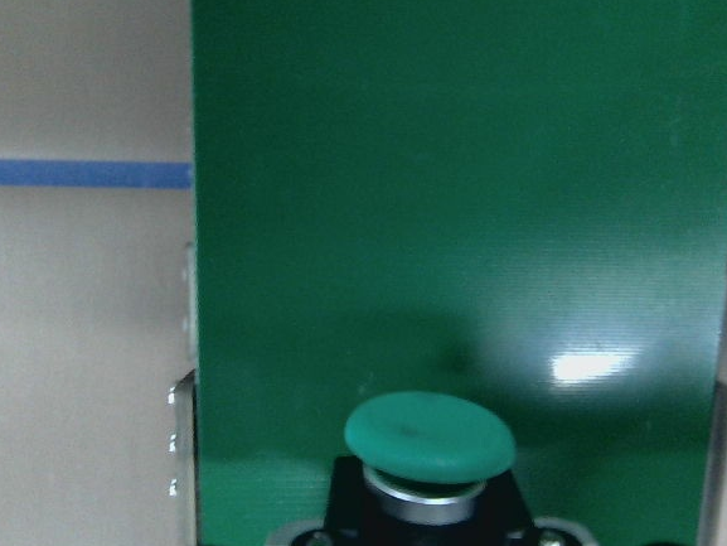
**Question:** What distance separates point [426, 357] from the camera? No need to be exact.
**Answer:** Point [426, 357] sits about 6 inches away.

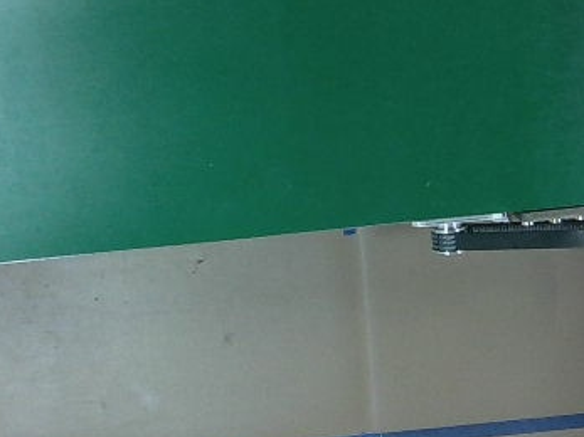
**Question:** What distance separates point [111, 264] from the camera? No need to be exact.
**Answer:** Point [111, 264] sits about 19 inches away.

